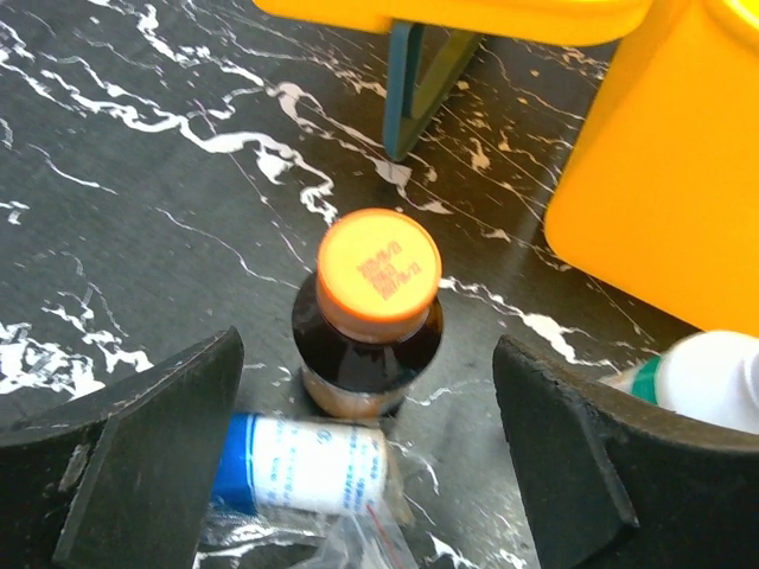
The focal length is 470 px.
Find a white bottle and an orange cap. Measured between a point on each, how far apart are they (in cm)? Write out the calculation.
White bottle: pixel (705, 378), depth ≈ 13.1 cm
Orange cap: pixel (381, 266), depth ≈ 10.5 cm
Difference across the image ≈ 9.8 cm
Depth difference = 13.1 - 10.5 = 2.6 cm
Total distance = √(difference across the image² + depth difference²) = √(9.8² + 2.6²) = 10.1 cm
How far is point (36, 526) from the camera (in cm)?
6.2
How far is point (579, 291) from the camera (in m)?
0.22
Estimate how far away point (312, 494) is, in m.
0.15
